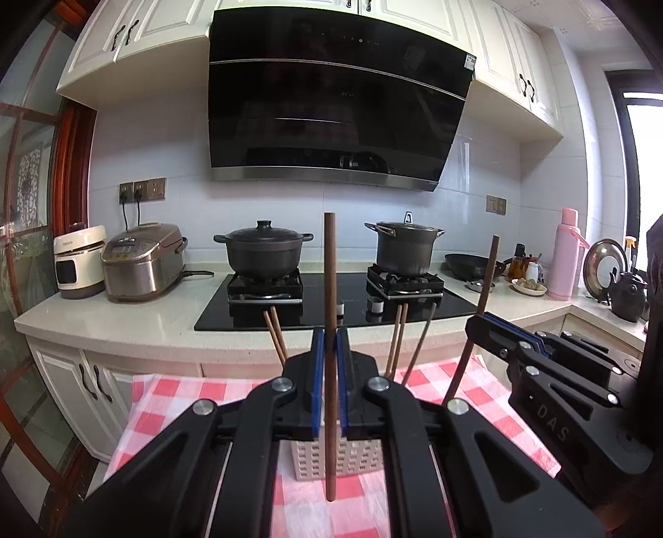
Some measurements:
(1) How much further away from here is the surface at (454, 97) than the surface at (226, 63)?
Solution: 15.8 centimetres
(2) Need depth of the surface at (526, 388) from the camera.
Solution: 7.5 centimetres
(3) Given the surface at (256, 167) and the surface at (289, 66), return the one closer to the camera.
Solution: the surface at (289, 66)
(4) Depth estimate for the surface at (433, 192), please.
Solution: 110.1 centimetres
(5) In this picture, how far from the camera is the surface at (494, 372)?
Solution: 70.5 centimetres
